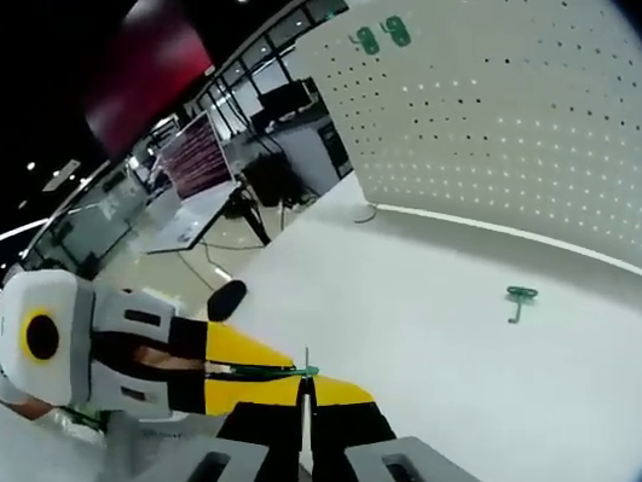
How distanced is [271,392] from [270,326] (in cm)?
31.6

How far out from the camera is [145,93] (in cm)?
47.8

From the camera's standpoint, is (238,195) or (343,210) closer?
(343,210)

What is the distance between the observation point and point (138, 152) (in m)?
4.734

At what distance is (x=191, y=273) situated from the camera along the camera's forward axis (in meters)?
2.548

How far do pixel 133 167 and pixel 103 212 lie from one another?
1297 mm

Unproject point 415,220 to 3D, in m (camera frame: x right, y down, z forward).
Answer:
(0.173, -0.039, 0.448)

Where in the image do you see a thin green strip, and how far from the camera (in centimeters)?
[266,371], 11.8 centimeters

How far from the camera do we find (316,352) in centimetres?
31.7

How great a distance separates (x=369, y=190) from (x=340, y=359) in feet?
1.113

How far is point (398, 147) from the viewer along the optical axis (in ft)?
1.280

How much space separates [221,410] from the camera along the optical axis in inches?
4.00

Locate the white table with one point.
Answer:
(399,320)

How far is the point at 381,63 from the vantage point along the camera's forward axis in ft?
0.964

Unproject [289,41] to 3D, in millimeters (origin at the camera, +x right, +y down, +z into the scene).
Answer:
(-462, -3378, 3311)

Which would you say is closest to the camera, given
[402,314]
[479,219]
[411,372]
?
[411,372]

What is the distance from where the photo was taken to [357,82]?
1.142 feet

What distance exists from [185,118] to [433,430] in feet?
3.096

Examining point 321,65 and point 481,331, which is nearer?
point 481,331
